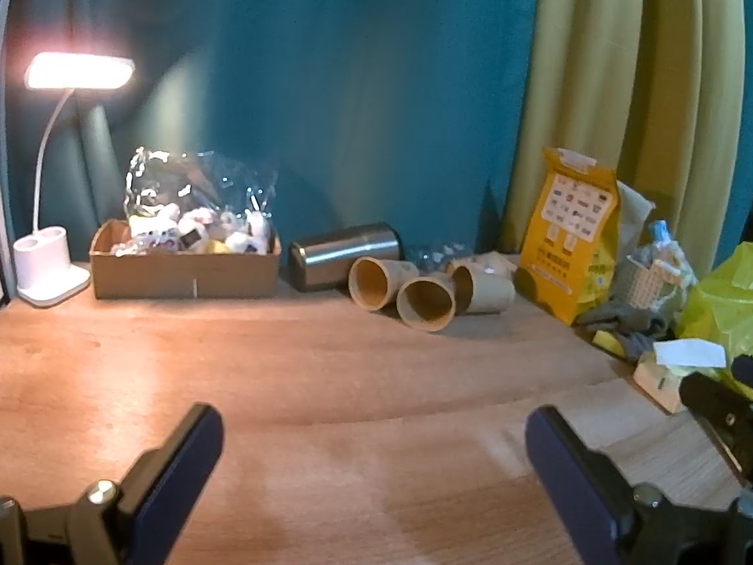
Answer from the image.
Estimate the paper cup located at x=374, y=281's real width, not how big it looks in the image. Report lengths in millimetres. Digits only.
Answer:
80
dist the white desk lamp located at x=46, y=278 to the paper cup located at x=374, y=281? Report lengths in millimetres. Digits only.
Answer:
465
